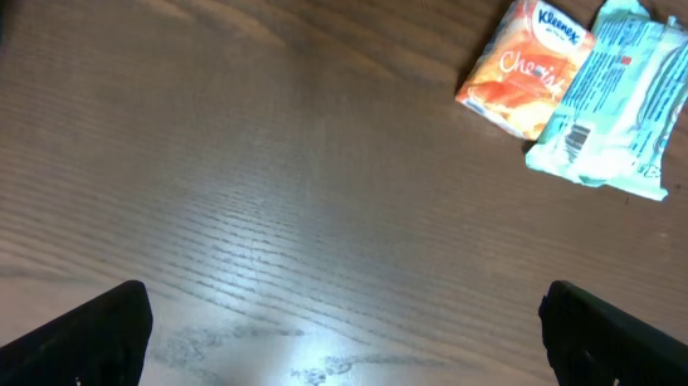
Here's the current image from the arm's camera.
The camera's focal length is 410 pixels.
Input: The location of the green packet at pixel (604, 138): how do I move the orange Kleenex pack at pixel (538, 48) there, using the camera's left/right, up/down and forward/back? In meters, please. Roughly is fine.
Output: right: 0.04 / down: 0.05 / forward: 0.01
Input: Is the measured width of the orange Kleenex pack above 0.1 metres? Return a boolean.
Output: False
